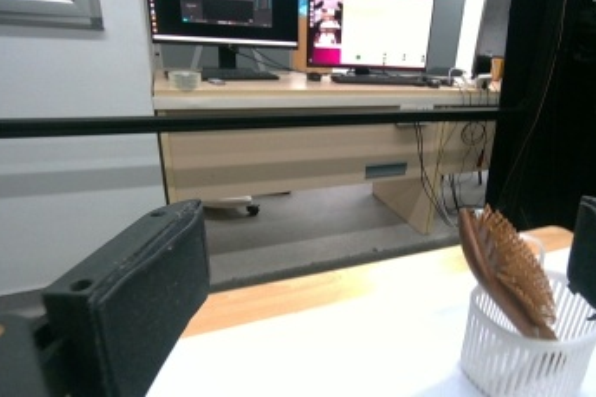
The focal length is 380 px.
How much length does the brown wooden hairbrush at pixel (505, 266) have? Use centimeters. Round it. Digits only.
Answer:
13
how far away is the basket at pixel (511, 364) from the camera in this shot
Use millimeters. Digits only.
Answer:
337
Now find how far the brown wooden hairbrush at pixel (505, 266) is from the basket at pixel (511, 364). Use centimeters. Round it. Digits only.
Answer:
12
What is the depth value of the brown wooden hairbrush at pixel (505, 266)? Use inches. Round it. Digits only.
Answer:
11
